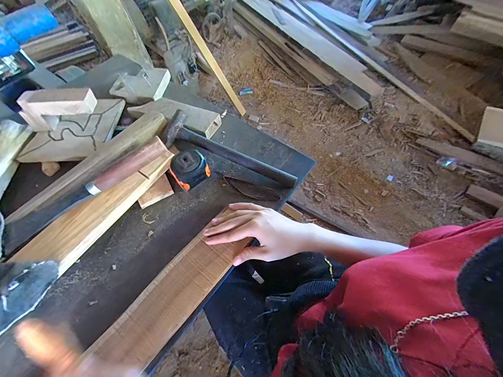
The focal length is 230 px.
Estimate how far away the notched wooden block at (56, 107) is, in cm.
43.8
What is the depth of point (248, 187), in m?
0.40
